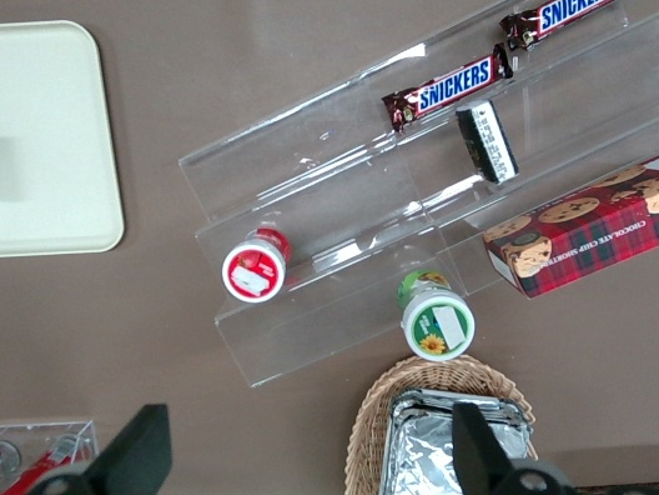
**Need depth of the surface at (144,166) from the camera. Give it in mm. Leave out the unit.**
578

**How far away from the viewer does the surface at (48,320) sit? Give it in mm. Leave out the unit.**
632

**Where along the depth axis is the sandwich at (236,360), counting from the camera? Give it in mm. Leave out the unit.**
not in view

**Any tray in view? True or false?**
true

